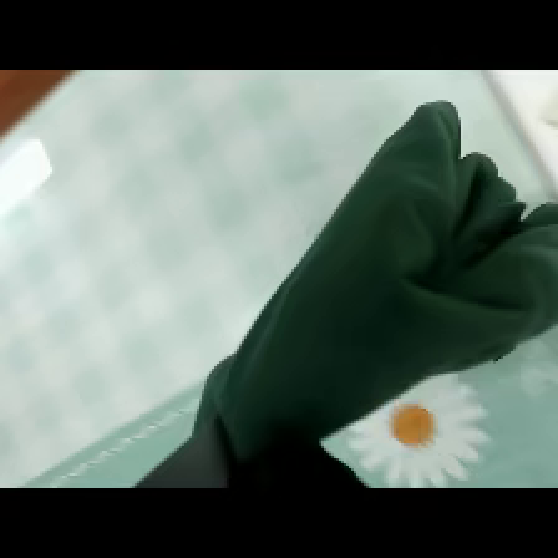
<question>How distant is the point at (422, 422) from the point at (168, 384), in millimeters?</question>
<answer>about 263 mm</answer>
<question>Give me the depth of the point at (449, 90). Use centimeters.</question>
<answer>about 49 cm</answer>
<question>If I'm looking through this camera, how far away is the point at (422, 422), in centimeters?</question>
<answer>about 52 cm</answer>
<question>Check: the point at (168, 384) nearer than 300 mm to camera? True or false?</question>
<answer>false</answer>
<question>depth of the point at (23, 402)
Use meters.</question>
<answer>about 0.69 m</answer>
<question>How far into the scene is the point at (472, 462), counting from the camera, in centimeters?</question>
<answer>about 50 cm</answer>
